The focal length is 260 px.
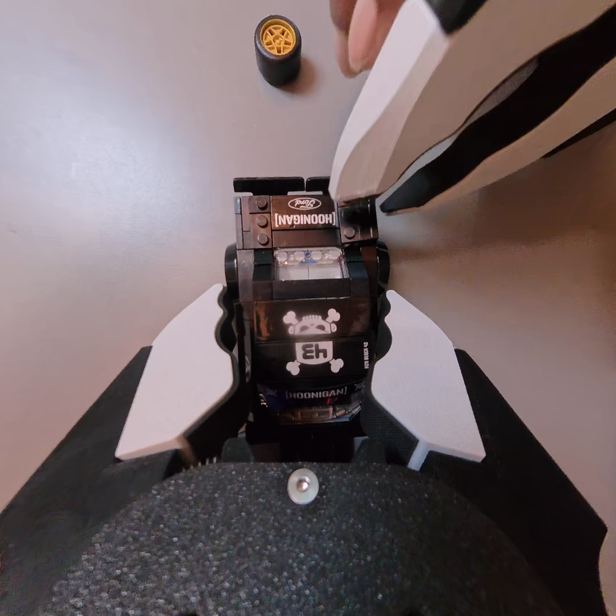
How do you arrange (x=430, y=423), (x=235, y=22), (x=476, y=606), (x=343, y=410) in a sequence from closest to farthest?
(x=476, y=606) → (x=430, y=423) → (x=343, y=410) → (x=235, y=22)

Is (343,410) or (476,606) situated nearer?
(476,606)

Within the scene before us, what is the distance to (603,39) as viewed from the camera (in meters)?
0.064

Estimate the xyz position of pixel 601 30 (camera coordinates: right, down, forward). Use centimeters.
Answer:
(7.3, -6.9, 6.4)

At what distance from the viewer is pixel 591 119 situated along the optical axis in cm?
8.1

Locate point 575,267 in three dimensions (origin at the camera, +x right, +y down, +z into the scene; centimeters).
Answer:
(16.7, -2.5, 16.1)

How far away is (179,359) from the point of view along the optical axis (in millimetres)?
81

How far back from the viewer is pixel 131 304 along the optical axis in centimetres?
13.8

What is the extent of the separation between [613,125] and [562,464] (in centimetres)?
21.4

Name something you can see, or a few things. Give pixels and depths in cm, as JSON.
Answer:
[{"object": "plain pale grey table", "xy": [116, 150], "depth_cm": 13.7}]

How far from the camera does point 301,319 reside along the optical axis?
4.24 inches

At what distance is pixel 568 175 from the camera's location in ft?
0.525

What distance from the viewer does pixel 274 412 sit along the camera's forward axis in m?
0.115

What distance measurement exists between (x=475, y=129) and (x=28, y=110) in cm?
21.0

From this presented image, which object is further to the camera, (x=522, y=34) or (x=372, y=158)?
(x=372, y=158)

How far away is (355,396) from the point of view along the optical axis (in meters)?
0.116

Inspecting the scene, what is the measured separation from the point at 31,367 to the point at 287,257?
14.5 cm

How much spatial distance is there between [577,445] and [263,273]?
21.9 centimetres
